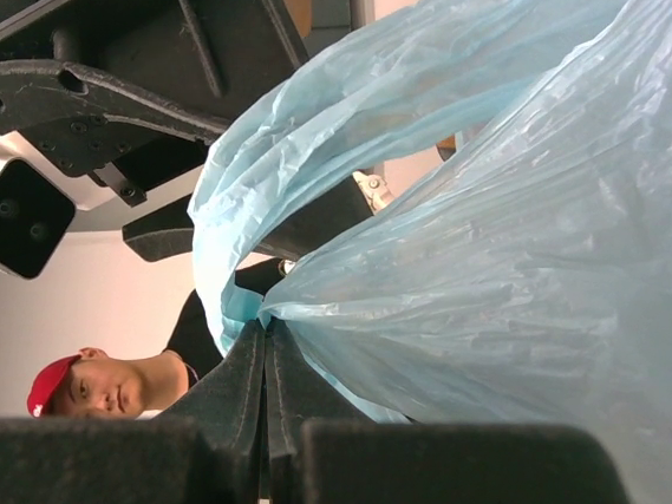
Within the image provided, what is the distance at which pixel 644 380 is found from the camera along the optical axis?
0.187 meters

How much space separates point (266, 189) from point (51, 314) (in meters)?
2.382

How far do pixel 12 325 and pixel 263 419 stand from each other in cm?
251.7

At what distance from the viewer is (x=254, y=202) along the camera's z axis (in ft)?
0.423

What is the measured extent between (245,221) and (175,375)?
1.054 m

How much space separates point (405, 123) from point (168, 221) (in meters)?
0.116

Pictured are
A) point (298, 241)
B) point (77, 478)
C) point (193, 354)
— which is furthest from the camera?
point (193, 354)

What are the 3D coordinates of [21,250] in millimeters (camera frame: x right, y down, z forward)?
(-136, -1, 206)

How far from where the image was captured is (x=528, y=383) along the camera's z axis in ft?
0.555

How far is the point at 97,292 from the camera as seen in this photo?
2151mm

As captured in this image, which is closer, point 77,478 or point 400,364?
point 77,478

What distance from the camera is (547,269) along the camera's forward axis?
0.184 metres

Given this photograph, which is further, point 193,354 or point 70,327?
point 70,327

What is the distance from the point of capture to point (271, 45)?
133 millimetres

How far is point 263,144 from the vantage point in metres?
0.126

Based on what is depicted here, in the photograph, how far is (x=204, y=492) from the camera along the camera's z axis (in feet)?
0.140

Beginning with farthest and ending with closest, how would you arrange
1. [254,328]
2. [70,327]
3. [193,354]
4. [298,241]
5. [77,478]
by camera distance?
1. [70,327]
2. [193,354]
3. [298,241]
4. [254,328]
5. [77,478]

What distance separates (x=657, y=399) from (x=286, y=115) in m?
0.160

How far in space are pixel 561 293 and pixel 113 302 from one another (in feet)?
7.341

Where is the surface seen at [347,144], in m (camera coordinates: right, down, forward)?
(0.002, -0.027, 0.131)

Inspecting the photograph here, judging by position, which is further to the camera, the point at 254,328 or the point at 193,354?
the point at 193,354

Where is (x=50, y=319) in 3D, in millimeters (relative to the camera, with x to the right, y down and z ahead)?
(-1273, 300, 2131)

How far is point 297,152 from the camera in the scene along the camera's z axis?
124mm
